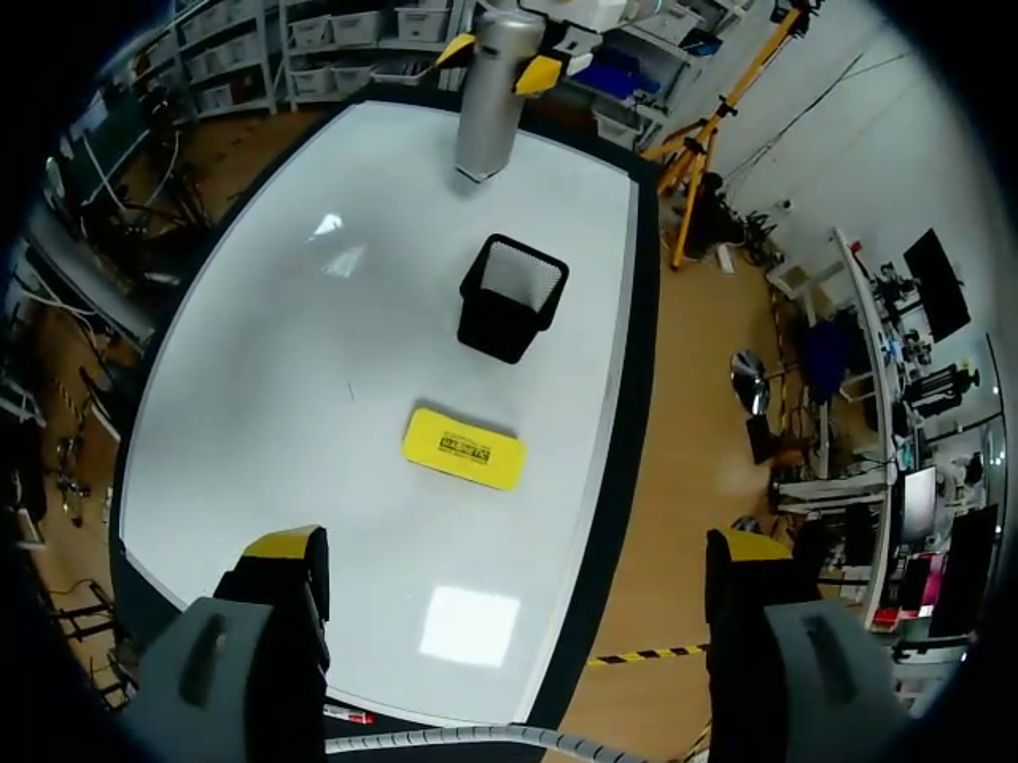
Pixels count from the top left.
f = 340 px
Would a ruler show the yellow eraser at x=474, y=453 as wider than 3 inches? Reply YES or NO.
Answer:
NO
